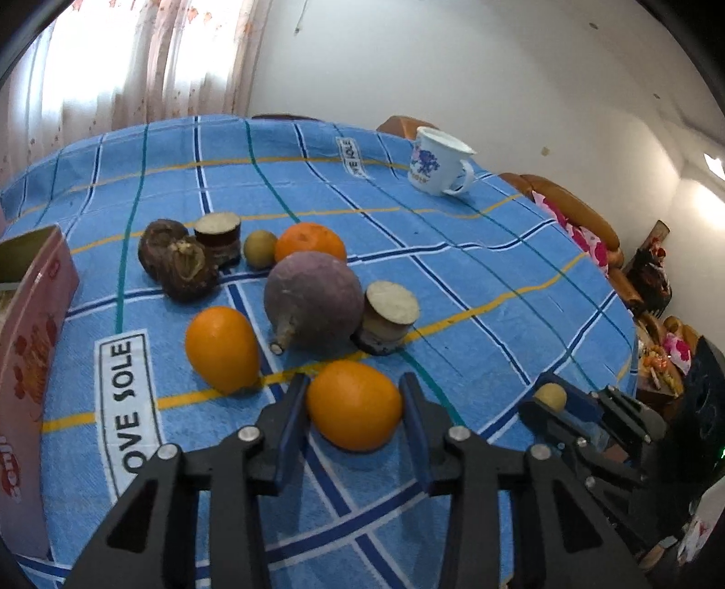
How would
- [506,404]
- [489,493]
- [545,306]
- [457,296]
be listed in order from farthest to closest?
[545,306], [457,296], [506,404], [489,493]

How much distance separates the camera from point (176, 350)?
0.119m

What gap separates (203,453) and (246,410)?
4.6 centimetres

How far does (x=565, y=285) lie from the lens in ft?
0.995

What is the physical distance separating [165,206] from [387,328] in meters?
0.241

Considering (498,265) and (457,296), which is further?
(498,265)

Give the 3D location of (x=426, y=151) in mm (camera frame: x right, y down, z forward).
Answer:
(100, -224, 387)

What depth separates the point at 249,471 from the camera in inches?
2.39

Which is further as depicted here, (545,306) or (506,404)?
(545,306)

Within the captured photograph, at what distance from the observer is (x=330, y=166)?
1.262 ft

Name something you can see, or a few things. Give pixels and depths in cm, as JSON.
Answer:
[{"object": "purple round root", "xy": [313, 303], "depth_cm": 12.0}, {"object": "blue plaid tablecloth", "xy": [477, 281], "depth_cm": 24.1}, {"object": "cut stub", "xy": [391, 317], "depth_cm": 14.3}]

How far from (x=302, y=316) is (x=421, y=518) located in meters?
0.106

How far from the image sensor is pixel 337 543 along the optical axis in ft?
0.246

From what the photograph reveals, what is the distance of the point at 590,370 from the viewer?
0.637ft

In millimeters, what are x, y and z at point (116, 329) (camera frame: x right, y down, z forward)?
(-140, 18, 112)

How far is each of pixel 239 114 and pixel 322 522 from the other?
8.352ft

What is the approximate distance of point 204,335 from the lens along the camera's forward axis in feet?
0.336

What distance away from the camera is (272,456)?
6.7 cm
